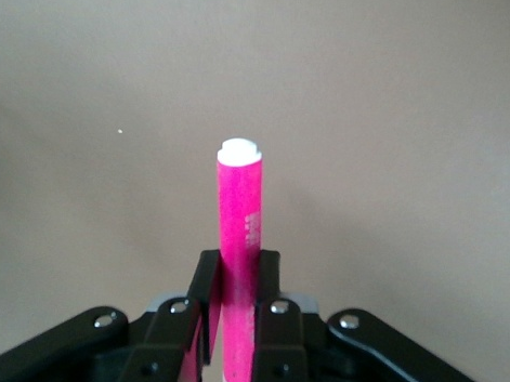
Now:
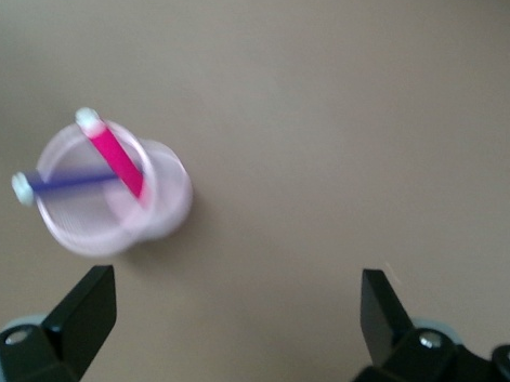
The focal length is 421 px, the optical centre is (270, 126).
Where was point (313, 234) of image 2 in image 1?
[43, 104]
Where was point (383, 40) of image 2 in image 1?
out of view
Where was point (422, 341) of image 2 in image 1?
on the gripper
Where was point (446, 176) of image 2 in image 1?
[182, 37]
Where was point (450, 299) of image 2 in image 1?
[182, 167]
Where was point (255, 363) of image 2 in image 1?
out of view
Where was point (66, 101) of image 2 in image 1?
out of view
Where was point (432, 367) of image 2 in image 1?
on the gripper
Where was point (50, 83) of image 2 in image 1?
out of view
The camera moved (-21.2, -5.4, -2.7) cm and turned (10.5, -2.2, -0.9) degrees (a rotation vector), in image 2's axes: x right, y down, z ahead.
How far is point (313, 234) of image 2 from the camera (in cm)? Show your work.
Same point in image 1: (43, 104)
Lens distortion: small
Without the rotation = (43, 104) rotated by (-10.5, 2.2, 0.9) degrees = (62, 178)
Parallax in x = 62 - 313 = -251 px
Pixels from centre = 62 - 270 = -208 px
Depth = (focal length * move right - pixels from centre * move ahead) / parallax = (421 * (-21.2) - (-208) * (-2.7)) / (-251) = (-8925.2 - 561.6) / (-251) = -9486.8 / (-251) = 37.8 cm
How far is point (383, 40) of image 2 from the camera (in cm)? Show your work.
Same point in image 1: out of view, so can't triangulate
Depth: about 39.6 cm
